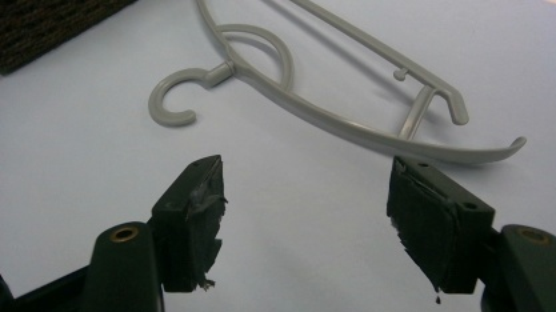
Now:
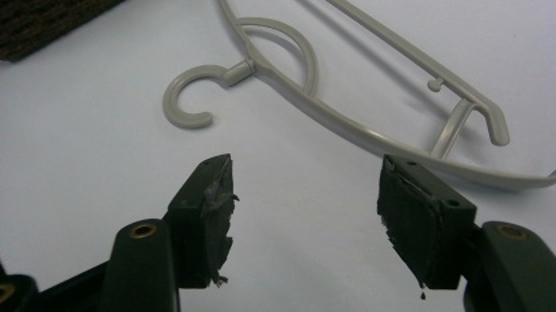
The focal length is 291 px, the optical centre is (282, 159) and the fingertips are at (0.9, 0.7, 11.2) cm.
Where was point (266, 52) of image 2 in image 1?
[244, 54]
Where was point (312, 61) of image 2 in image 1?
[288, 60]
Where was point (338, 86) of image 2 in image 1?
[312, 81]
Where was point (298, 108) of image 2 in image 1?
[276, 104]
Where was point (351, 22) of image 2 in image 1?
[323, 24]
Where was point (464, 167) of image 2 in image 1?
[430, 146]
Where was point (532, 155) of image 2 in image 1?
[490, 132]
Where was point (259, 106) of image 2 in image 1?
[240, 103]
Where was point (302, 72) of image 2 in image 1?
[278, 71]
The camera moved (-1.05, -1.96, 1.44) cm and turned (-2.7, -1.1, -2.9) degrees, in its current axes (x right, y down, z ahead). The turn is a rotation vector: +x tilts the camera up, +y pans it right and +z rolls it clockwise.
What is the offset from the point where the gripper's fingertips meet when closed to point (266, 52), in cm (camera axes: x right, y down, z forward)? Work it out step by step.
Match in image 1: (244, 54)
Lens distortion: small
Without the rotation = (244, 54) rotated by (2.7, 1.1, 2.9) degrees = (255, 37)
Disparity in y = 37 − 52 = -15 px
Pixels from centre = 37 − 159 = -122 px
Depth = (focal length × move down − pixels from centre × move ahead) / disparity = (291 × (-1.96) − (-122) × 1.44) / (-15) = (-570.36 − (-175.68)) / (-15) = -394.68 / (-15) = 26.3 cm
Right of the camera = (x − centre x) × depth / focal length = (266 − 282) × 26.3 / 291 = -1.4 cm
Down from the camera = (y − centre y) × depth / focal length = (52 − 159) × 26.3 / 291 = -9.7 cm
From the fingertips = (right, down, depth) − fingertips = (-1.4, -9.7, 26.3) − (0.9, 0.7, 11.2) = (-2.3, -10.4, 15.1) cm
Between the fingers? no
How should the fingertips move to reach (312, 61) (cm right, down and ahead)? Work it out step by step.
Match in image 1: (288, 60)
Lens distortion: small
Without the rotation = (288, 60) rotated by (2.7, 1.1, 2.9) degrees = (299, 45)
Disparity in y = 45 − 61 = -16 px
Pixels from centre = 45 − 159 = -114 px
Depth = (focal length × move down − pixels from centre × move ahead) / disparity = (291 × (-1.96) − (-114) × 1.44) / (-16) = (-570.36 − (-164.16)) / (-16) = -406.2 / (-16) = 25.4 cm
Right of the camera = (x − centre x) × depth / focal length = (312 − 282) × 25.4 / 291 = 2.6 cm
Down from the camera = (y − centre y) × depth / focal length = (61 − 159) × 25.4 / 291 = -8.6 cm
From the fingertips = (right, down, depth) − fingertips = (2.6, -8.6, 25.4) − (0.9, 0.7, 11.2) = (1.7, -9.3, 14.2) cm
Between the fingers? no
